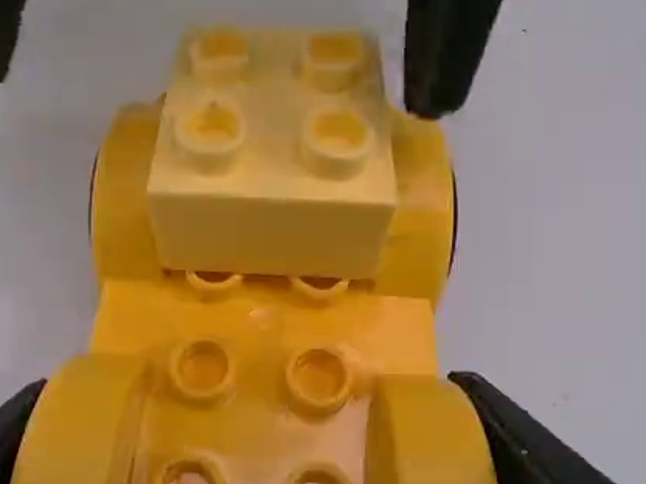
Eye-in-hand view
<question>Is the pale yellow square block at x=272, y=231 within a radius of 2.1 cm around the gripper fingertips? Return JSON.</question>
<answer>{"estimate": false}</answer>
